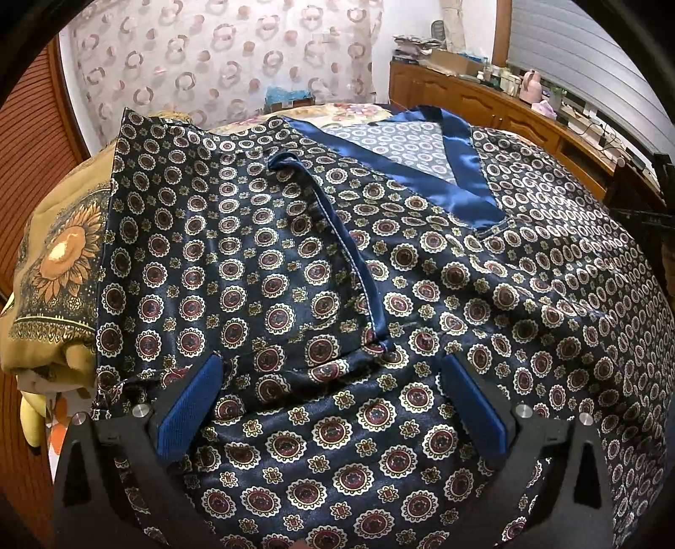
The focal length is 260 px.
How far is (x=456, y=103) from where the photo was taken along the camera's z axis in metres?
1.189

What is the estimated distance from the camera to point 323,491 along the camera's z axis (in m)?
0.079

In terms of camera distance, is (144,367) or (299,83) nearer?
(144,367)

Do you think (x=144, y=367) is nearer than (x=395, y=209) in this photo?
Yes

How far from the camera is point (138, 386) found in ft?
0.291

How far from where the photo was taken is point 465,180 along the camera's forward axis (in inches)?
7.85

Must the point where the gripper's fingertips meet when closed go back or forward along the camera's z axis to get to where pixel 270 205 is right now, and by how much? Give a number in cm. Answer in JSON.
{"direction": "forward", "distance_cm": 3.9}

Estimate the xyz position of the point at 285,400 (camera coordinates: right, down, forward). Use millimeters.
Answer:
(-18, 48, 99)

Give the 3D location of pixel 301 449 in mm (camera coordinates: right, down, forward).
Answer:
(-11, 66, 89)

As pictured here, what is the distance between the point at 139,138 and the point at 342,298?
0.174 meters

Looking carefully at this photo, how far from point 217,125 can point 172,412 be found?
198.3 centimetres

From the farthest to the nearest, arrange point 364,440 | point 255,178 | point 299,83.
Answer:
1. point 299,83
2. point 255,178
3. point 364,440

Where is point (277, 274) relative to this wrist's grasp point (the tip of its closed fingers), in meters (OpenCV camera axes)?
(-0.028, -0.040, 0.007)

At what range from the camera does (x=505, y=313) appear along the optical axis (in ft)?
0.381

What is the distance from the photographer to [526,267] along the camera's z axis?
14.0 cm

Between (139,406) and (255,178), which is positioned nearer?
(139,406)

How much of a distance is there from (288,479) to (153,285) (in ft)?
0.368

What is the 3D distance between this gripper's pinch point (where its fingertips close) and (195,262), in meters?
0.091

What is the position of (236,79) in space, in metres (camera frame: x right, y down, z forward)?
(-0.637, -1.389, 1.278)

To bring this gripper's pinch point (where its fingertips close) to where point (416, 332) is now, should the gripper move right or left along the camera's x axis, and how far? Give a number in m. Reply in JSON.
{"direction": "right", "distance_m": 0.041}

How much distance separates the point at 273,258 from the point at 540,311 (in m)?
0.152

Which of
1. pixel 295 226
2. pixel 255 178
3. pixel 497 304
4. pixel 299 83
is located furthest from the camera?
pixel 299 83

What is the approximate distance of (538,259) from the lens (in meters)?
0.141

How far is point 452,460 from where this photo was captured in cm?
8.2

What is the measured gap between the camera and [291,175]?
181 millimetres

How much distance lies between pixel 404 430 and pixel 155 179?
0.642 feet

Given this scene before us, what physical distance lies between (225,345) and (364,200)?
0.130 metres
